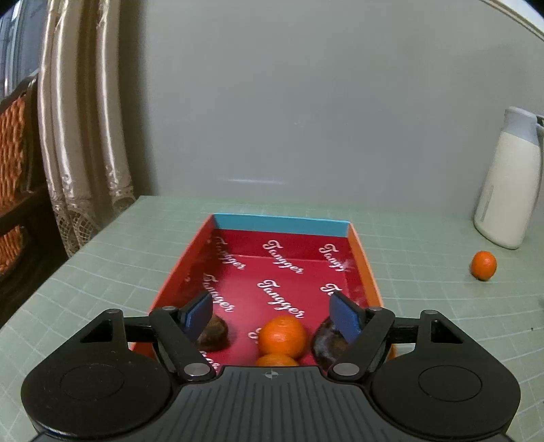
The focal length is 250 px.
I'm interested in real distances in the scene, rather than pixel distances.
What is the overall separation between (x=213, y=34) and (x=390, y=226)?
49.4cm

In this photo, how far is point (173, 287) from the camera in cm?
19.6

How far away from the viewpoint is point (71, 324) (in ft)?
0.64

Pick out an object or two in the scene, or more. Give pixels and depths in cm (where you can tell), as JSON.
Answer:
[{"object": "wicker chair", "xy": [14, 153]}, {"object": "red box", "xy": [281, 225], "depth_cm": 29.4}, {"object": "tall cream jug", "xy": [507, 190]}, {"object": "curtain", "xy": [85, 136], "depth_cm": 40.5}]

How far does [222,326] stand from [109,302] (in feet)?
0.47

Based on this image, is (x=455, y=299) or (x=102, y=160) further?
(x=102, y=160)

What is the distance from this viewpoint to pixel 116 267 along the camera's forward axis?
0.945 ft

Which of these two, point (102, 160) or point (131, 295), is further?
point (102, 160)

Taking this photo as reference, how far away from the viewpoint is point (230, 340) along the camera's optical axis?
20.5 centimetres

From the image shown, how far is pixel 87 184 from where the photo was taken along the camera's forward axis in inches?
17.00

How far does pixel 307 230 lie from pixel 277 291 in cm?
8.0

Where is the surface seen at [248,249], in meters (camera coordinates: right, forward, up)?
(-0.029, 0.311, -0.019)

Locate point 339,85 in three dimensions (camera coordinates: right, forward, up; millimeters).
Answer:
(123, 391, 270)

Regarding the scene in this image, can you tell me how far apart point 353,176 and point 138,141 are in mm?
484

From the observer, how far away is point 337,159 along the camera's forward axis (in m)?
0.46

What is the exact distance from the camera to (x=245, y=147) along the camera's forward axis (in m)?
0.48

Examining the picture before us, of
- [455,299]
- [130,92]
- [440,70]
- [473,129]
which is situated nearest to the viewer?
[455,299]

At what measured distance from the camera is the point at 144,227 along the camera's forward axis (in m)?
0.38
